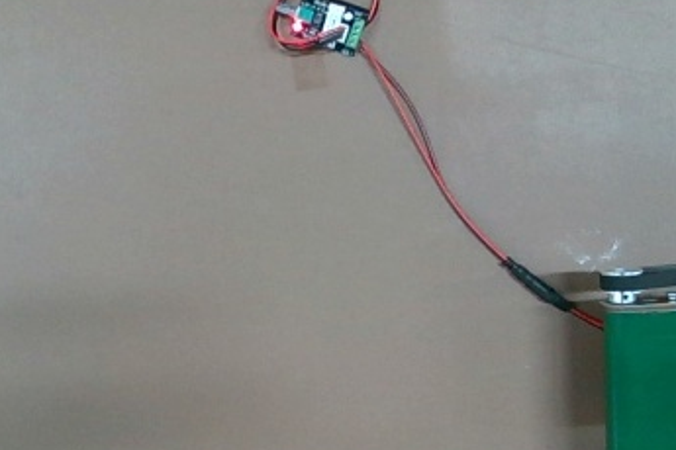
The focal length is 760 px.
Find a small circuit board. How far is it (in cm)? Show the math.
Pixel: (326, 14)
Endpoints: (295, 11), (360, 33)
Apparent size = sqrt((360 - 295)^2 + (33 - 11)^2) = 69 px
Actual size: about 4.9 cm
Depth = focal length * actual size / apparent size = 760 * 4.9 / 69 = 54.0 cm
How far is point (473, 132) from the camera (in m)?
0.555
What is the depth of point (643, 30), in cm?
54.5
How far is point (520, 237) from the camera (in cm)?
56.0
